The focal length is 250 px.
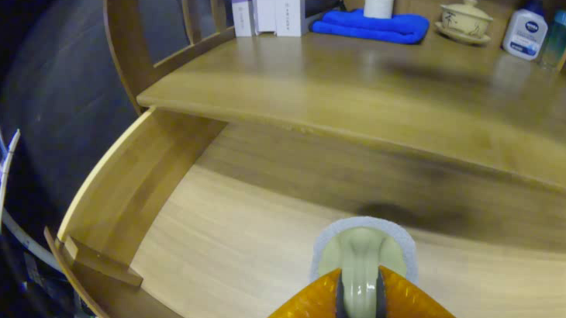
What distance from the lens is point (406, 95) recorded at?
5.97 inches

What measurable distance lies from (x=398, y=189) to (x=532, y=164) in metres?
0.14

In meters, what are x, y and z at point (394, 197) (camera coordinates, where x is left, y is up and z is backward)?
(-0.105, -0.042, -0.220)

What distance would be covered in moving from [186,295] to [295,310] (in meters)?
0.16

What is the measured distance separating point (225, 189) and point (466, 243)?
0.25 metres

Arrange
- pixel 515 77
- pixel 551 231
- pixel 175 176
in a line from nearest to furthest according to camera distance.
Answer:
pixel 551 231 < pixel 515 77 < pixel 175 176

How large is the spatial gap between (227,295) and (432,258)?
183 mm

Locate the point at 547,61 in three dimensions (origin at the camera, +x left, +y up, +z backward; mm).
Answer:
(-386, 199, -188)

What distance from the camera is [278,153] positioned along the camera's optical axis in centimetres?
29.3

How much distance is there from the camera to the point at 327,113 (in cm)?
14.6

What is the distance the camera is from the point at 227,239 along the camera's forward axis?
0.23 meters

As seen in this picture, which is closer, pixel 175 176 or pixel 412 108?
pixel 412 108

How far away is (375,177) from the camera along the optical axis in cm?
24.2

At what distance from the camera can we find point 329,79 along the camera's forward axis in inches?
7.10

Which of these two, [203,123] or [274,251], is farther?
[203,123]

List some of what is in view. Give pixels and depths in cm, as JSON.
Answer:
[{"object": "open wooden drawer", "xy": [225, 230], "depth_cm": 23.3}, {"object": "glossy countertop", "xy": [403, 97], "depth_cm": 14.9}]

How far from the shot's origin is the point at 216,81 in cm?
21.0

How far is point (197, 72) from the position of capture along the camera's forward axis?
9.53 inches
